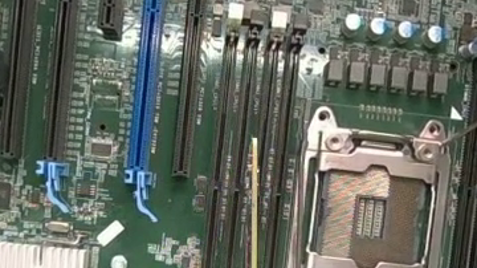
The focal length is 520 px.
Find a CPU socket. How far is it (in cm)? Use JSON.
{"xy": [371, 194], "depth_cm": 25.9}
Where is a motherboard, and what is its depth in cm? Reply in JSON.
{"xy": [176, 40], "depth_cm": 25.4}
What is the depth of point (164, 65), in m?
0.254
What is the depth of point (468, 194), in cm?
26.1
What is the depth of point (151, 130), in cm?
25.5
